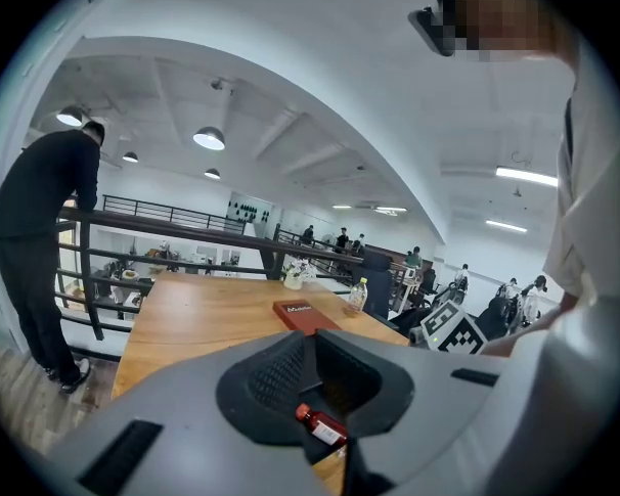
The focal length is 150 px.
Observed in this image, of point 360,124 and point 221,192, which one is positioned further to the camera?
point 221,192

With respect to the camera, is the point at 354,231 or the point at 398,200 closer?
the point at 398,200

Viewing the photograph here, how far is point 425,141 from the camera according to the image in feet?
6.914

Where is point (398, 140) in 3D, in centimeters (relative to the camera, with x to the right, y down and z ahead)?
(119.5, -144.4, 167.3)

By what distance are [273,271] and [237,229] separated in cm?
549.8

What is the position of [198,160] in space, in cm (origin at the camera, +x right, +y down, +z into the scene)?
(-384.3, -309.2, 423.3)

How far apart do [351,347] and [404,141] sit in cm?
269.9

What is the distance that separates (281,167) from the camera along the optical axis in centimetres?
534.5

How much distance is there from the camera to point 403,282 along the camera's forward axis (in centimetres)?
271.8

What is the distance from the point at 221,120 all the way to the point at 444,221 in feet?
22.250

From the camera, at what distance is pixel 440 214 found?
331.2cm

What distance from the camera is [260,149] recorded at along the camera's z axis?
4.468 meters

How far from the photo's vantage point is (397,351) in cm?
6.1

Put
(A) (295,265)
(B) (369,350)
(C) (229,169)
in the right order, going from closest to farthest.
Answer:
(B) (369,350) < (A) (295,265) < (C) (229,169)

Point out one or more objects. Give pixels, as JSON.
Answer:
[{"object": "bottle", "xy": [324, 423]}]

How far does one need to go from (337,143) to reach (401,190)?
2.257m

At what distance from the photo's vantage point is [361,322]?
699 millimetres

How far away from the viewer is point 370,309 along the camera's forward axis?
3.834 feet
